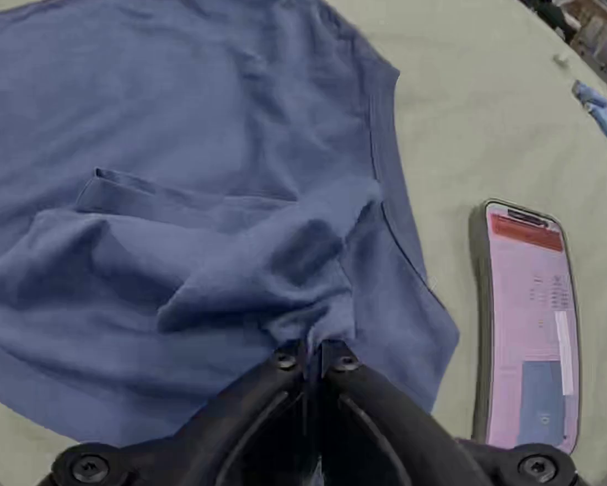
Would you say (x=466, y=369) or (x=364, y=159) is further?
(x=364, y=159)

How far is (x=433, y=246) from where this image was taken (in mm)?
168

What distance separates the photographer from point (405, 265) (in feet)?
0.525

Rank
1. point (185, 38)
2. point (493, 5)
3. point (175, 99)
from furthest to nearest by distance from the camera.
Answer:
point (493, 5) > point (185, 38) > point (175, 99)

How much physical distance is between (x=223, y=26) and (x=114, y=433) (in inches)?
12.26

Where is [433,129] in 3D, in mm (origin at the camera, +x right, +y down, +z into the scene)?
(99, -84, 212)

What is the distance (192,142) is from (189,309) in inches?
4.29

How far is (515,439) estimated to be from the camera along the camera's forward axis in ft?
0.386

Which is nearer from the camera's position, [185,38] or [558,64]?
[185,38]

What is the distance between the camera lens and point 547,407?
12.5 cm

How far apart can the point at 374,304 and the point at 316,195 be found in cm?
6.2

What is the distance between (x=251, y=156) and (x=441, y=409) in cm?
17.0

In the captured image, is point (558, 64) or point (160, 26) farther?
point (558, 64)

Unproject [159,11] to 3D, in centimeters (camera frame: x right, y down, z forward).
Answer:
(-14.9, -22.7, 23.5)

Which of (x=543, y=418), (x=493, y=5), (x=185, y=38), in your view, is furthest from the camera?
(x=493, y=5)

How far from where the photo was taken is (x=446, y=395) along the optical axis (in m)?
0.133

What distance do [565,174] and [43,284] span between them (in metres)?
0.395

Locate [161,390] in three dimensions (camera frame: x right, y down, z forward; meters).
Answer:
(-0.061, 0.065, 0.118)

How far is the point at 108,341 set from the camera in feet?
0.394

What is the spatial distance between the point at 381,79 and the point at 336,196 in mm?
121

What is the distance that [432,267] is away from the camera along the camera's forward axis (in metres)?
0.162

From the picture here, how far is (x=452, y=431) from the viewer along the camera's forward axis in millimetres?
125

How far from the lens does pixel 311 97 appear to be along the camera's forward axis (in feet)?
0.682
